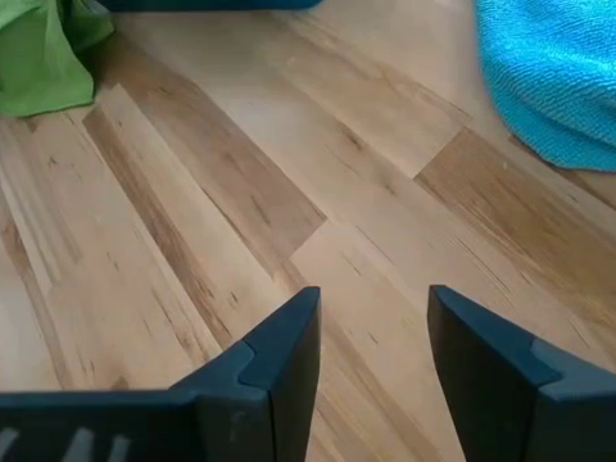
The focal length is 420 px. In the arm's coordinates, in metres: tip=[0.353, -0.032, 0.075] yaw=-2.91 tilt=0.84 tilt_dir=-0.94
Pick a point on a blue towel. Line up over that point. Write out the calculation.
Blue towel: pixel (612, 72)
Where the gripper would land: (438, 345)
Error right in the image ≈ 0.080 m
Error up in the image ≈ 0.092 m
Image right, in the arm's axes = (cos(yaw), sin(yaw)) = (cos(-2.91), sin(-2.91)) = (-0.973, -0.230)
Image up, in the arm's axes = (-sin(yaw), cos(yaw)) = (0.230, -0.973)
Move = error right × image right + error up × image up = 0.080 × (-0.973, -0.230) + 0.092 × (0.230, -0.973) = (-0.057, -0.108) m
Target = tip + move = (0.353, -0.032) + (-0.057, -0.108) = (0.296, -0.140) m
Length of the move = √((-0.057)² + (-0.108)²) = 0.122 m
Lined up to begin with (within 0.02 m)? 0.122 ≥ 0.02, so no
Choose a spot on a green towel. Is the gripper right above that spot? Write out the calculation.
Green towel: pixel (12, 40)
Where the gripper would land: (438, 345)
Error right in the image ≈ -0.315 m
Error up in the image ≈ 0.250 m
Image right, in the arm's axes = (cos(yaw), sin(yaw)) = (cos(-2.91), sin(-2.91)) = (-0.973, -0.230)
Image up, in the arm's axes = (-sin(yaw), cos(yaw)) = (0.230, -0.973)
Move = error right × image right + error up × image up = -0.315 × (-0.973, -0.230) + 0.250 × (0.230, -0.973) = (0.364, -0.171) m
Target = tip + move = (0.353, -0.032) + (0.364, -0.171) = (0.717, -0.203) m
Length of the move = √(0.364² + (-0.171)²) = 0.402 m
Lined up (within 0.02 m)? 0.402 ≥ 0.02, so no
